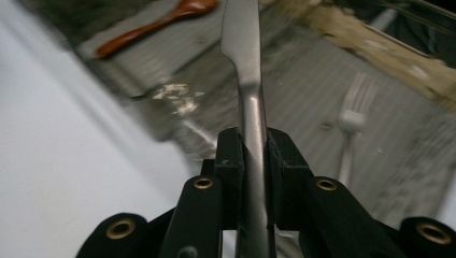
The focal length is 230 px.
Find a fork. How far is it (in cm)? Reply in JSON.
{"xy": [361, 92], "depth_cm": 26.1}
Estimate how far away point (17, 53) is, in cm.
28.6
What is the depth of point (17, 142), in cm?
23.0
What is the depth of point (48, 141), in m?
0.231
